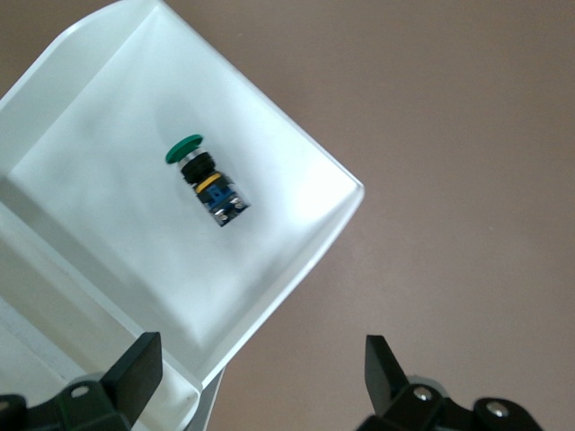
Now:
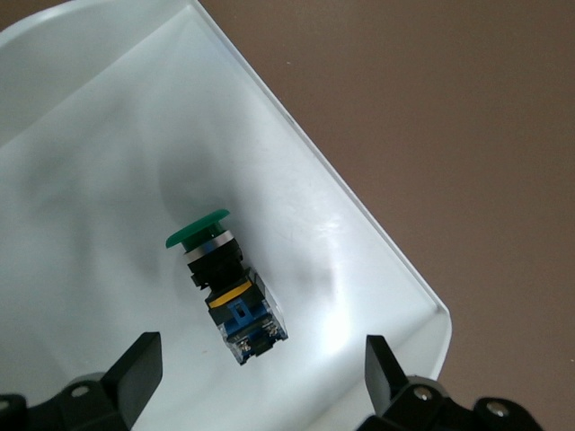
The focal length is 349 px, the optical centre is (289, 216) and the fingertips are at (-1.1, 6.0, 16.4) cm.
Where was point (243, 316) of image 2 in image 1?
[218, 196]
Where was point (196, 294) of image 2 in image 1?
[192, 197]
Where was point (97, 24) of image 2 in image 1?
[98, 32]
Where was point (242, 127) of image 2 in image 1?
[205, 82]
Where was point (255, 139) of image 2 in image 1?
[215, 88]
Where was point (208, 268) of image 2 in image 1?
[192, 169]
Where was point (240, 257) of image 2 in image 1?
[212, 163]
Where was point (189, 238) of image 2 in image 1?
[177, 152]
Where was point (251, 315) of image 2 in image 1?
[223, 195]
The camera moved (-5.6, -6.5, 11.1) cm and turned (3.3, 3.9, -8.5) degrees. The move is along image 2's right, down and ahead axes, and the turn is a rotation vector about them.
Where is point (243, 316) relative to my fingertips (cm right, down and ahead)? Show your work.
Same point in image 1: (218, 196)
Lens distortion: small
Corrected for the turn = (218, 196) rotated by (-3.3, -3.9, 8.5) degrees = (195, 204)
Parallax in y = 204 - 316 = -112 px
Pixels from centre = 204 - 216 = -12 px
Depth = (focal length × move down - pixels from centre × move ahead) / parallax = (349 × (-6.5) - (-12) × 11.1) / (-112) = (-2268.5 - (-133.2)) / (-112) = -2135.3 / (-112) = 19.1 cm
Right of the camera = (x - centre x) × depth / focal length = (243 - 289) × 19.1 / 349 = -2.5 cm
Down from the camera = (y - centre y) × depth / focal length = (316 - 216) × 19.1 / 349 = 5.5 cm
From the fingertips = (right, down, depth) - fingertips = (-2.5, 5.5, 19.1) - (-1.1, 6.0, 16.4) = (-1.4, -0.5, 2.7) cm
Between the fingers? no
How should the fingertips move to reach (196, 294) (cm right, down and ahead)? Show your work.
Same point in image 1: (192, 197)
Lens distortion: small
Corrected for the turn = (192, 197) rotated by (-3.3, -3.9, 8.5) degrees = (169, 201)
Parallax in y = 201 - 294 = -93 px
Pixels from centre = 201 - 216 = -15 px
Depth = (focal length × move down - pixels from centre × move ahead) / parallax = (349 × (-6.5) - (-15) × 11.1) / (-93) = (-2268.5 - (-166.5)) / (-93) = -2102 / (-93) = 22.6 cm
Right of the camera = (x - centre x) × depth / focal length = (196 - 289) × 22.6 / 349 = -6.0 cm
Down from the camera = (y - centre y) × depth / focal length = (294 - 216) × 22.6 / 349 = 5.1 cm
From the fingertips = (right, down, depth) - fingertips = (-6.0, 5.1, 22.6) - (-1.1, 6.0, 16.4) = (-4.9, -0.9, 6.2) cm
Between the fingers? no
